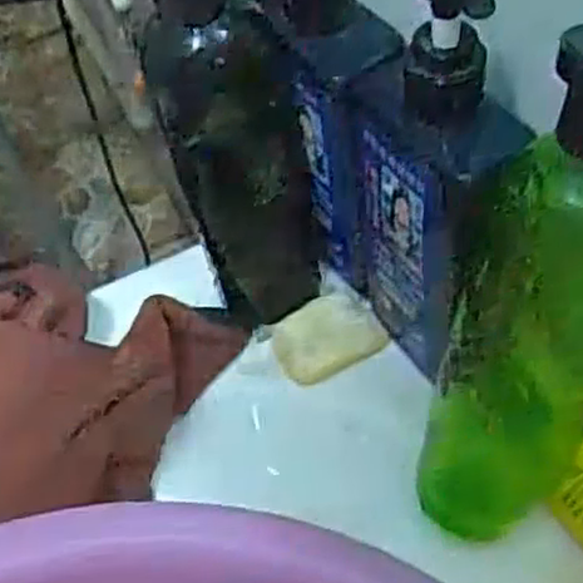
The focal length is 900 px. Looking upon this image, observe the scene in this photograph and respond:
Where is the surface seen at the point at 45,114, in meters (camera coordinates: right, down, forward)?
(-0.239, -0.172, 0.889)

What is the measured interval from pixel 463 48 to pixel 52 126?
684 mm

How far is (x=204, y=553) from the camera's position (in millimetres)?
327

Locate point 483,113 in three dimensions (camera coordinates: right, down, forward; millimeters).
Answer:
(65, -60, 307)

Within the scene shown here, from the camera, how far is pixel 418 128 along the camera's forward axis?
317 mm

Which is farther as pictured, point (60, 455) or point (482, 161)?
point (60, 455)

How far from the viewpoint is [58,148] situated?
0.921 m

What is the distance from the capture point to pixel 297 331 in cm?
40.8

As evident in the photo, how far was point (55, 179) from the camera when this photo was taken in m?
0.946

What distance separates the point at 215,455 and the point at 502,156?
0.582ft

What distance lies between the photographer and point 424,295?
36.5 cm

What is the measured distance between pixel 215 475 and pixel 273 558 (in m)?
0.071

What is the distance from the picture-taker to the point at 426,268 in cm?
35.7

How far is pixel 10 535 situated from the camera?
312 millimetres

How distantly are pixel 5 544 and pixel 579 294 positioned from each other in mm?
229

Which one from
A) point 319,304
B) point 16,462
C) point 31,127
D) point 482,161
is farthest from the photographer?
point 31,127

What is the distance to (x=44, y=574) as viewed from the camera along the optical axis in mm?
315

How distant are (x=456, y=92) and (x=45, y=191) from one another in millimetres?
721

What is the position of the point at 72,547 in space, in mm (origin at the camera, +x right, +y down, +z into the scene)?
(-78, 91, 318)

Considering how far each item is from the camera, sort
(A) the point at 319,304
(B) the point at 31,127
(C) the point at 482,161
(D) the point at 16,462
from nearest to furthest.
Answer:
(C) the point at 482,161
(D) the point at 16,462
(A) the point at 319,304
(B) the point at 31,127

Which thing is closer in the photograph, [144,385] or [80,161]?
[144,385]

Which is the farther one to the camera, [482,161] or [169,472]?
[169,472]
